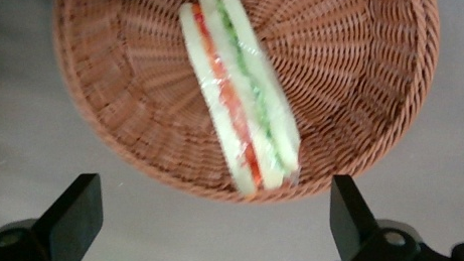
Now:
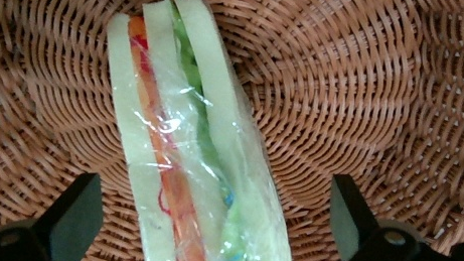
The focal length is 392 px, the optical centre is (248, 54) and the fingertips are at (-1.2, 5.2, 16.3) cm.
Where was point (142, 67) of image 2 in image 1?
[202, 30]
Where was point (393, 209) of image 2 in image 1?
[367, 113]
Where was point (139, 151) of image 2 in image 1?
[206, 75]
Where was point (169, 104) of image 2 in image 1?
[220, 48]
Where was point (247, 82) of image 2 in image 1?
[263, 38]
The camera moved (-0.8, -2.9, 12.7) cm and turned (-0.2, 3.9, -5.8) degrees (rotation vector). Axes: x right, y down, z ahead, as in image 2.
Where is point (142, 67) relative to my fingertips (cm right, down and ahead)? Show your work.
Same point in image 1: (202, 30)
Lens distortion: small
Without the rotation = (202, 30) rotated by (0.2, -3.9, 5.8) degrees = (177, 22)
Parallax in y = 22 - 67 = -45 px
Pixels from centre = 22 - 54 = -32 px
Depth = (focal length * move down - pixels from centre * move ahead) / parallax = (392 * (-2.9) - (-32) * 12.7) / (-45) = (-1136.8 - (-406.4)) / (-45) = -730.4 / (-45) = 16.2 cm
Right of the camera = (x - centre x) * depth / focal length = (142 - 248) * 16.2 / 392 = -4.4 cm
Down from the camera = (y - centre y) * depth / focal length = (67 - 54) * 16.2 / 392 = 0.5 cm
Offset = (right, down, depth) - fingertips = (-4.4, 0.5, 16.2) - (-1.2, 5.2, 16.3) = (-3.2, -4.7, -0.1) cm
Between the fingers? no
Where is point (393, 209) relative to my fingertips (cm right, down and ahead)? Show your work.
Same point in image 1: (367, 113)
Lens distortion: small
Without the rotation = (367, 113) rotated by (0.2, -3.9, 5.8) degrees = (332, 121)
Parallax in y = 121 - 209 = -88 px
Pixels from centre = 121 - 54 = 67 px
Depth = (focal length * move down - pixels from centre * move ahead) / parallax = (392 * (-2.9) - 67 * 12.7) / (-88) = (-1136.8 - 850.9) / (-88) = -1987.7 / (-88) = 22.6 cm
Right of the camera = (x - centre x) * depth / focal length = (393 - 248) * 22.6 / 392 = 8.4 cm
Down from the camera = (y - centre y) * depth / focal length = (209 - 54) * 22.6 / 392 = 8.9 cm
Offset = (right, down, depth) - fingertips = (8.4, 8.9, 22.6) - (-1.2, 5.2, 16.3) = (9.6, 3.7, 6.3) cm
Between the fingers? no
